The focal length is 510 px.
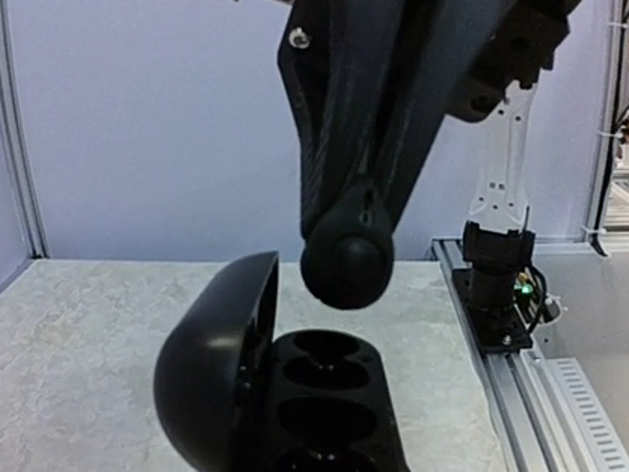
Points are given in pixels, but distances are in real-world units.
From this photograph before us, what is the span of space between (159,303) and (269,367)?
2.131 feet

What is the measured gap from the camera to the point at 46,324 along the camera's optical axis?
650 mm

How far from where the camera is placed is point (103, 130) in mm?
808

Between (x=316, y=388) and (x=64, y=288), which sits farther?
(x=64, y=288)

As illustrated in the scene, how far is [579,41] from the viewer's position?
70.3cm

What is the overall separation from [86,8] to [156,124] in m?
0.230

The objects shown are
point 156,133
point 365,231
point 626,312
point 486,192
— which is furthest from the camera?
point 156,133

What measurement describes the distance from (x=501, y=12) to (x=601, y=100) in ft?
2.593

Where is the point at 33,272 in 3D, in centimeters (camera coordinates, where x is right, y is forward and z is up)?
(-48.0, 79.1, -6.5)

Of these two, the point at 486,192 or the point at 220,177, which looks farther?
the point at 220,177

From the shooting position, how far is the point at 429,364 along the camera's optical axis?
57.0 centimetres

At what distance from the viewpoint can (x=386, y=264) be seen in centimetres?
8.8

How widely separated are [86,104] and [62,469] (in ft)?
1.949

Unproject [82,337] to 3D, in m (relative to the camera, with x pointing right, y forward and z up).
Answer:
(-0.309, 0.631, -0.136)

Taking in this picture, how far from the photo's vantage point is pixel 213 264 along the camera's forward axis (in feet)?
2.669

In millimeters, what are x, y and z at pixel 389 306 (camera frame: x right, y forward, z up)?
(102, 687, -96)

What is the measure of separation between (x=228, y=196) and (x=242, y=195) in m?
0.024

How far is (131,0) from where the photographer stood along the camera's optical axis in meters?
0.716

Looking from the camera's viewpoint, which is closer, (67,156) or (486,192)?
(486,192)

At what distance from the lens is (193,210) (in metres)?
0.859

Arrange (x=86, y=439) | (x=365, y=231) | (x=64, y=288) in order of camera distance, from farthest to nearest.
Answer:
(x=64, y=288)
(x=86, y=439)
(x=365, y=231)

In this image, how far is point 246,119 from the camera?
789mm

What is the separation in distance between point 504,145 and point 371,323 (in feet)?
0.924
